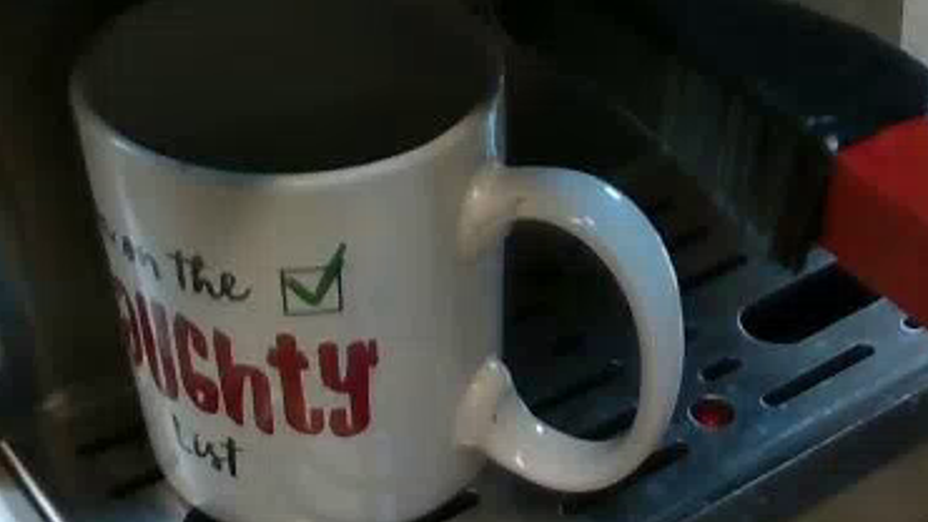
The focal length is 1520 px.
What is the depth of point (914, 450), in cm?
36.7
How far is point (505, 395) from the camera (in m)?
0.33
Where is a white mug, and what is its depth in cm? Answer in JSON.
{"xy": [309, 197], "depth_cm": 26.7}
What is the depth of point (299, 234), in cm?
27.2
